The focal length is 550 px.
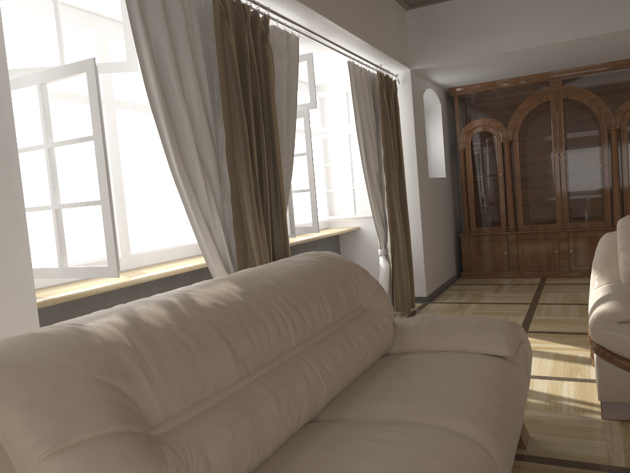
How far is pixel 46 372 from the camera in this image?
1091 mm

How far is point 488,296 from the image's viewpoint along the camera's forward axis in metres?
5.51

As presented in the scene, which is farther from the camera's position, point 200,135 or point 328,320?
point 200,135

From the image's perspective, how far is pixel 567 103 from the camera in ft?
19.8

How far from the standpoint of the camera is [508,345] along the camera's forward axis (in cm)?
218

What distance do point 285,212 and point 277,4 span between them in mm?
1252

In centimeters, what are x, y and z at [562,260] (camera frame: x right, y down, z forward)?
(279, 27, 615)

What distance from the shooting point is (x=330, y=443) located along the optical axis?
150cm

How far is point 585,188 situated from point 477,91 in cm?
164

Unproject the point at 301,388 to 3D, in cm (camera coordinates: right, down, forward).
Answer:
(-4, 45, 162)

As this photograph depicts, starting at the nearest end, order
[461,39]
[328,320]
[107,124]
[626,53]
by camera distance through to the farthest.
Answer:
[328,320] → [107,124] → [461,39] → [626,53]

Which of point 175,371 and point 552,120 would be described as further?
point 552,120

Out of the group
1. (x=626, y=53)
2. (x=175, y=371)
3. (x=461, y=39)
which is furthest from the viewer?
(x=626, y=53)

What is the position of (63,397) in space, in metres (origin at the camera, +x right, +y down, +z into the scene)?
(-0.49, 0.31, 1.06)

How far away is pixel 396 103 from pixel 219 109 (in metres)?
2.75

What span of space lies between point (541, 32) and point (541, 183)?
196 cm

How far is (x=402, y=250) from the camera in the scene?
16.1ft

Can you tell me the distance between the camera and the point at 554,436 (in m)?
2.43

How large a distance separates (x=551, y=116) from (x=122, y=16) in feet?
16.4

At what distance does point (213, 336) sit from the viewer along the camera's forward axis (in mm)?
1462

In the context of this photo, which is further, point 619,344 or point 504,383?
point 619,344

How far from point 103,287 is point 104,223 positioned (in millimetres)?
488

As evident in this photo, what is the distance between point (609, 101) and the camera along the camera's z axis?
5846mm
